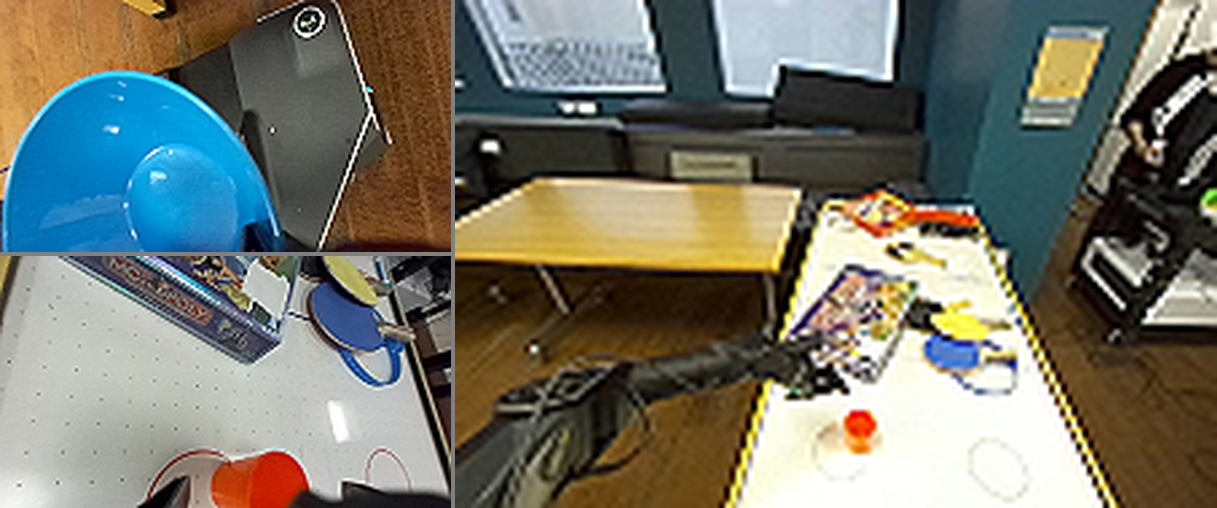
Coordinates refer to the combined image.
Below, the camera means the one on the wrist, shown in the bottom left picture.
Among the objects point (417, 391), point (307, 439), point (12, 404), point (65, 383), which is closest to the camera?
point (12, 404)

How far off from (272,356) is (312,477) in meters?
0.186

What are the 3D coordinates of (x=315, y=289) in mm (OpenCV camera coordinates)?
(170, -175, 460)

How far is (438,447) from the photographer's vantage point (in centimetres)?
52.8

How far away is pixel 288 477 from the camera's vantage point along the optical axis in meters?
0.253

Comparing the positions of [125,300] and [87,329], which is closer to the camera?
[87,329]

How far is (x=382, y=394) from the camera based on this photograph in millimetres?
496

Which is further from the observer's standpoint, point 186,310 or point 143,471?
point 186,310

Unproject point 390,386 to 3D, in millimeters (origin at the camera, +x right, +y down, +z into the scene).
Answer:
(353, 8, 520)

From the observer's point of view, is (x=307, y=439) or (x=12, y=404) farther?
(x=307, y=439)

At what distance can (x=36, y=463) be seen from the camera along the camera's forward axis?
0.682ft

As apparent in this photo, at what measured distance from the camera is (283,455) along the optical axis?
0.234 meters

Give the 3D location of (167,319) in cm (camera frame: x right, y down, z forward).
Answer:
(-7.3, -8.1, 31.1)

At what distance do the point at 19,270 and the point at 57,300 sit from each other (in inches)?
1.70

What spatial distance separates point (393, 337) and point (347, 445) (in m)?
0.273

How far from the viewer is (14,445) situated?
0.205 m

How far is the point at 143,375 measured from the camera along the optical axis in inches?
10.83

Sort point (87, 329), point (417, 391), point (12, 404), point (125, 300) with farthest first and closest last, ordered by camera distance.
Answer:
point (417, 391) > point (125, 300) > point (87, 329) > point (12, 404)

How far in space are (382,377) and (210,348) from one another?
15.78 inches

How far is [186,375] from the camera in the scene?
0.300 m

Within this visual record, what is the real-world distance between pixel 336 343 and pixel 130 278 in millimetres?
377

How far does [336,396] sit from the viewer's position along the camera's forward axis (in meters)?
0.424
